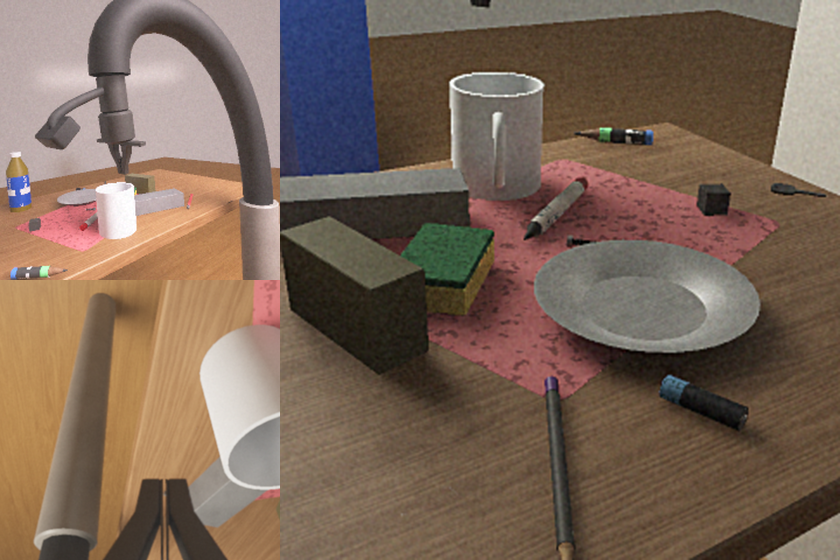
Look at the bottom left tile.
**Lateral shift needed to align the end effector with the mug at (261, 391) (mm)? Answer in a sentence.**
With respect to the gripper tips, the lateral displacement of the mug at (261, 391) is 61 mm right.

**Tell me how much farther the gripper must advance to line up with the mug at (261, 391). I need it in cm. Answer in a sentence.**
In the gripper's forward direction, the gap from the tips to the mug at (261, 391) measures 7.7 cm.

